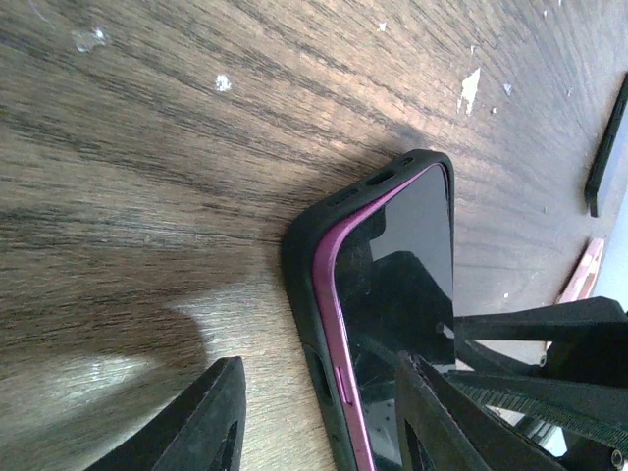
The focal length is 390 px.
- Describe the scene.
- A phone in a black case with a purplish-pink rim lies on a worn, dark wood-grain surface. Black gripper fingers reach in from the bottom and the right, close to the phone. Part of another dark object and something pinkish are visible at the right edge.
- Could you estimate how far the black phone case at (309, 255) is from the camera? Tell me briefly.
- Depth: 10.2cm.
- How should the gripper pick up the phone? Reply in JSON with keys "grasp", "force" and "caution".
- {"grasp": "close the fingers on its two long side edges", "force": "gentle but firm", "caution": "avoid pressing on the glossy screen or the side buttons"}
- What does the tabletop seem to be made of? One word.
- Wood
